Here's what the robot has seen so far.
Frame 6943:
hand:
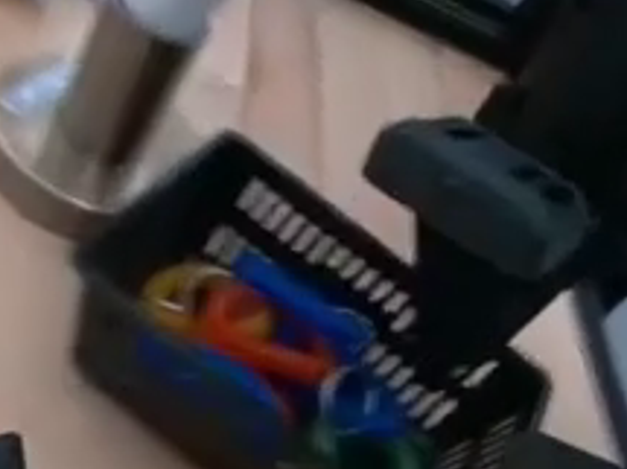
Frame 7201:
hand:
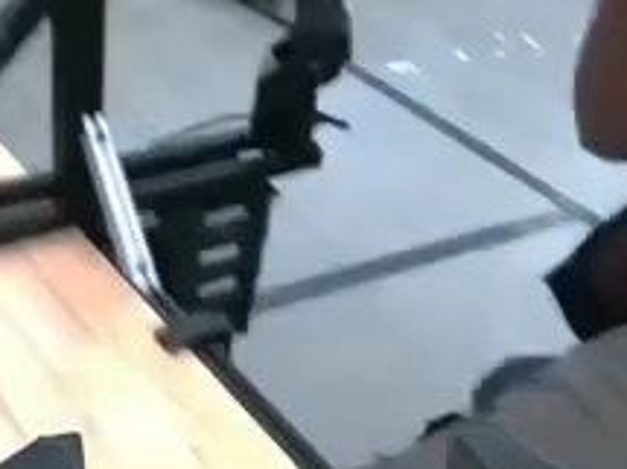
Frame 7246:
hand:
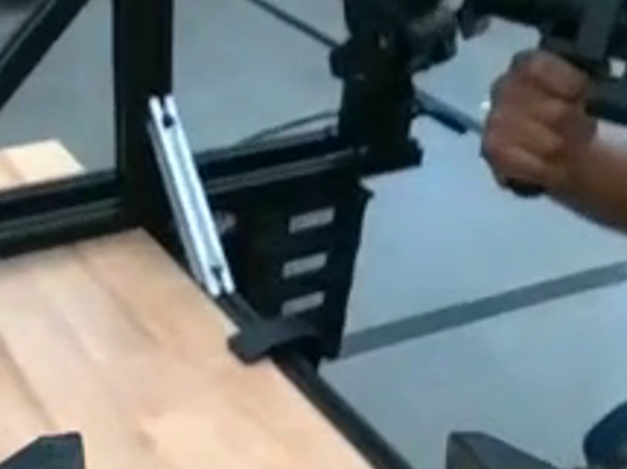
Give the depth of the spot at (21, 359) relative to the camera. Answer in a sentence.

The spot at (21, 359) is at a depth of 0.589 m.

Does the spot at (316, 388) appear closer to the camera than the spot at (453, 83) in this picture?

Yes

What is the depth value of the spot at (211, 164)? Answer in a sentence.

The range from the camera to the spot at (211, 164) is 0.821 m.

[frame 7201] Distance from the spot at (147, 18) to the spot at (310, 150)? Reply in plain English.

Straight-line distance, the spot at (310, 150) to the spot at (147, 18): 2.730 m.

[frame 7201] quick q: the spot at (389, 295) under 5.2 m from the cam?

Yes

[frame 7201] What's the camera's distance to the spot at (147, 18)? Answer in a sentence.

The depth of the spot at (147, 18) is 3.561 m.

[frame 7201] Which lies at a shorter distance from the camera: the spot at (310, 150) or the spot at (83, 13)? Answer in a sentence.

Between the spot at (310, 150) and the spot at (83, 13), the one more in the foreground is the spot at (83, 13).

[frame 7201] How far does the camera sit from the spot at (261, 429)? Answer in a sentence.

Measured from the camera, the spot at (261, 429) is 0.668 m away.

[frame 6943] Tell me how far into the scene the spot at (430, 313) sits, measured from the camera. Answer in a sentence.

From where the picture was taken, the spot at (430, 313) is about 0.330 m away.

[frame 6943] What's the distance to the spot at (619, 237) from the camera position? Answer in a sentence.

The distance from the camera to the spot at (619, 237) is 0.312 m.

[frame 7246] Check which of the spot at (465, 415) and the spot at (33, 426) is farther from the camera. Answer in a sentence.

Between the spot at (465, 415) and the spot at (33, 426), the object deeper in the scene is the spot at (465, 415).

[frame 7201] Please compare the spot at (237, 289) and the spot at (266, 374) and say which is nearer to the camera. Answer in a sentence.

From the camera's viewpoint, the closer of the spot at (237, 289) and the spot at (266, 374) is the spot at (237, 289).

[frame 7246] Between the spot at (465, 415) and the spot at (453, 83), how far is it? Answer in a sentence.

The distance of the spot at (453, 83) from the spot at (465, 415) is about 1.977 m.

